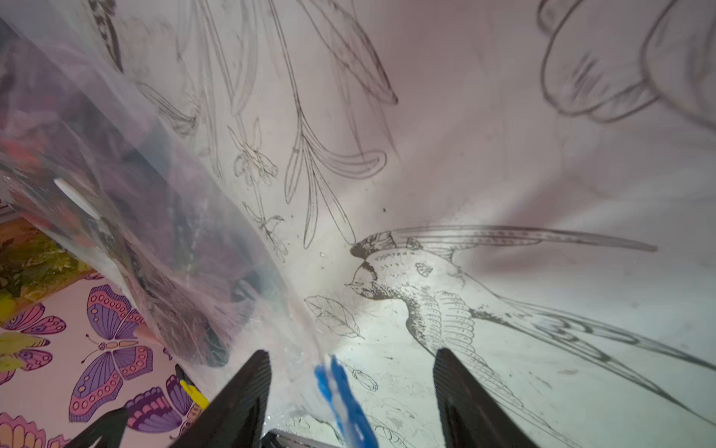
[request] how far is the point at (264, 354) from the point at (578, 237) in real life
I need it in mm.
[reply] 113
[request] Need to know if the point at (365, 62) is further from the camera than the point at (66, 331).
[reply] Nope
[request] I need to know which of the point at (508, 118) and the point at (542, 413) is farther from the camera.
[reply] point at (542, 413)
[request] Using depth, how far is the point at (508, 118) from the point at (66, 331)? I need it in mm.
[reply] 1003
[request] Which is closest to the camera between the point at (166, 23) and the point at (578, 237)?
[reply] point at (578, 237)
